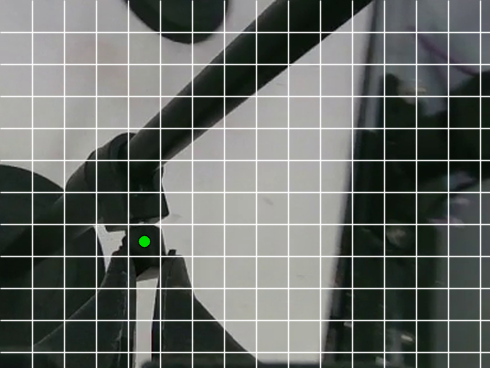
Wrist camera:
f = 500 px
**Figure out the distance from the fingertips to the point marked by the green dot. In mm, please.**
11 mm.

